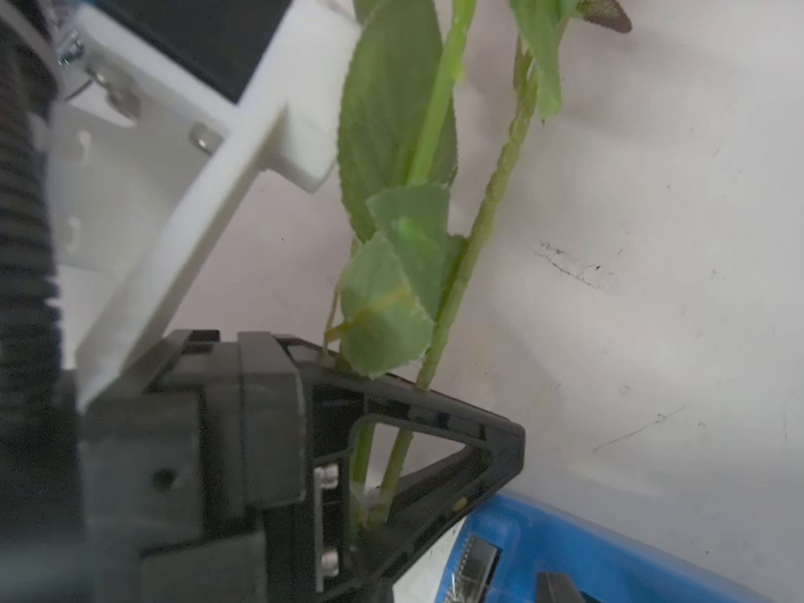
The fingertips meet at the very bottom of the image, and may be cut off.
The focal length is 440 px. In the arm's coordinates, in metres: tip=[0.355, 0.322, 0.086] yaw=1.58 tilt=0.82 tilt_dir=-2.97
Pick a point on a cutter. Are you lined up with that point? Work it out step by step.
Cutter: at (469, 583)
Where the gripper would land if lowered vertically: (456, 571)
Error right in the picture: about 0.005 m
Error up in the picture: about -0.003 m
Picture right, in the arm's axes = (cos(yaw), sin(yaw)) = (cos(1.58), sin(1.58)) = (-0.009, 1.000)
Picture up, in the arm's axes = (-sin(yaw), cos(yaw)) = (-1.000, -0.009)
Move = error right * picture right + error up * picture up = 0.005 * (-0.009, 1.000) + (-0.003) * (-1.000, -0.009) = (0.003, 0.005) m
New position = tip + move = (0.355, 0.322) + (0.003, 0.005) = (0.358, 0.327) m
Distance to move = sqrt(0.003^2 + 0.005^2) = 0.006 m
Lined up (within 0.02 m)? 0.006 < 0.02, so yes
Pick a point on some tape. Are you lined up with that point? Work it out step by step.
Tape: at (658, 596)
Where the gripper would land if lowered vertically: (456, 571)
Error right in the picture: about 0.056 m
Error up in the picture: about -0.004 m
Picture right, in the arm's axes = (cos(yaw), sin(yaw)) = (cos(1.58), sin(1.58)) = (-0.009, 1.000)
Picture up, in the arm's axes = (-sin(yaw), cos(yaw)) = (-1.000, -0.009)
Move = error right * picture right + error up * picture up = 0.056 * (-0.009, 1.000) + (-0.004) * (-1.000, -0.009) = (0.003, 0.056) m
New position = tip + move = (0.355, 0.322) + (0.003, 0.056) = (0.358, 0.378) m
Distance to move = sqrt(0.003^2 + 0.056^2) = 0.056 m
Lined up (within 0.02 m)? 0.056 >= 0.02, so no
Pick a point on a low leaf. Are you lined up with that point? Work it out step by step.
Low leaf: at (381, 313)
Where the gripper would land if lowered vertically: (456, 571)
Error right in the picture: about -0.009 m
Error up in the picture: about 0.055 m
Picture right, in the arm's axes = (cos(yaw), sin(yaw)) = (cos(1.58), sin(1.58)) = (-0.009, 1.000)
Picture up, in the arm's axes = (-sin(yaw), cos(yaw)) = (-1.000, -0.009)
Move = error right * picture right + error up * picture up = -0.009 * (-0.009, 1.000) + 0.055 * (-1.000, -0.009) = (-0.055, -0.009) m
New position = tip + move = (0.355, 0.322) + (-0.055, -0.009) = (0.300, 0.313) m
Distance to move = sqrt((-0.055)^2 + (-0.009)^2) = 0.056 m
Lined up (within 0.02 m)? 0.056 >= 0.02, so no
